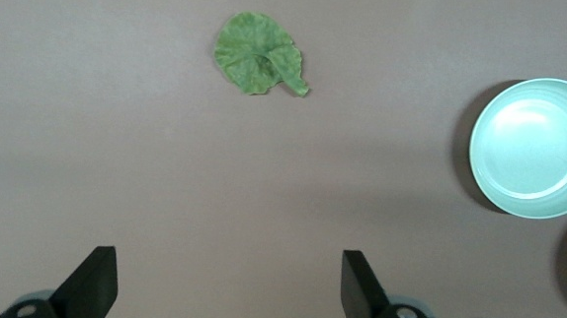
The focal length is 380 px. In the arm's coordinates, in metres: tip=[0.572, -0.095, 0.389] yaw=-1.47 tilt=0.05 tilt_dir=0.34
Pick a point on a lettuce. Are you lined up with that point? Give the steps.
Lettuce: pixel (259, 65)
Spot straight below the gripper: (250, 154)
Error right in the image ~ 0.015 m
Error up in the image ~ 0.128 m
Image right, in the arm's axes = (cos(yaw), sin(yaw)) = (cos(-1.47), sin(-1.47)) = (0.101, -0.995)
Image up, in the arm's axes = (-sin(yaw), cos(yaw)) = (0.995, 0.101)
Move = error right * image right + error up * image up = 0.015 * (0.101, -0.995) + 0.128 * (0.995, 0.101) = (0.129, -0.002) m
Target = tip + move = (0.572, -0.095) + (0.129, -0.002) = (0.701, -0.097) m
Length of the move = sqrt(0.129**2 + (-0.002)**2) = 0.129 m
Lined up (within 0.02 m)? 0.129 >= 0.02, so no
